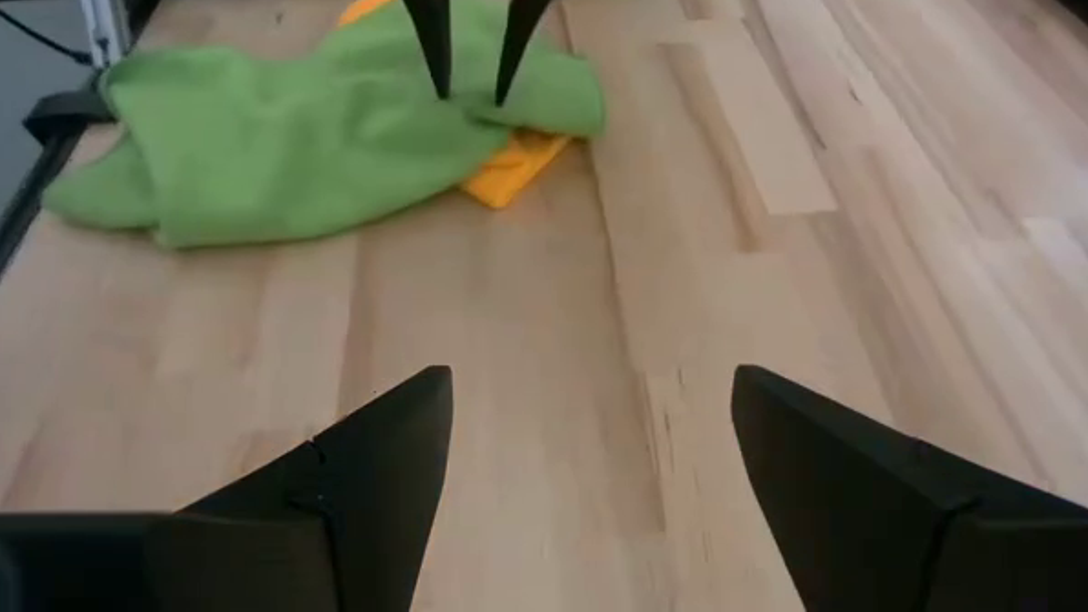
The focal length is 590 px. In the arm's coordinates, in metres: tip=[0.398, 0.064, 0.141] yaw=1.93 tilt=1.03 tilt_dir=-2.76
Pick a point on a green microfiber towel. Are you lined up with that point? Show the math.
Green microfiber towel: at (272, 148)
Going straight down, the gripper lands at: (592, 576)
Offset right in the image ≈ -0.173 m
Offset up in the image ≈ 0.213 m
Image right, in the arm's axes = (cos(yaw), sin(yaw)) = (cos(1.93), sin(1.93)) = (-0.352, 0.936)
Image up, in the arm's axes = (-sin(yaw), cos(yaw)) = (-0.936, -0.352)
Move = offset right · image right + offset up · image up = -0.173 · (-0.352, 0.936) + 0.213 · (-0.936, -0.352) = (-0.138, -0.237) m
Target = tip + move = (0.398, 0.064) + (-0.138, -0.237) = (0.260, -0.173) m
Length of the move = √((-0.138)² + (-0.237)²) = 0.274 m
Lined up (within 0.02 m)? 0.274 ≥ 0.02, so no
